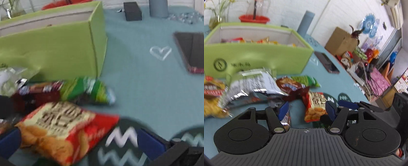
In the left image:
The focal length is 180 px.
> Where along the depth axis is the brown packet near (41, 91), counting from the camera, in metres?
0.199 m
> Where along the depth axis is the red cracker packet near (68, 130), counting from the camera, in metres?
0.153 m
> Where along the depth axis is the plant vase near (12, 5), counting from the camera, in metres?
0.584 m
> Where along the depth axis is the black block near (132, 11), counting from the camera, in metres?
0.491 m
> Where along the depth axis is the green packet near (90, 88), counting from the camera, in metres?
0.213 m
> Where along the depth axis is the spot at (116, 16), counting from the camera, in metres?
0.568 m
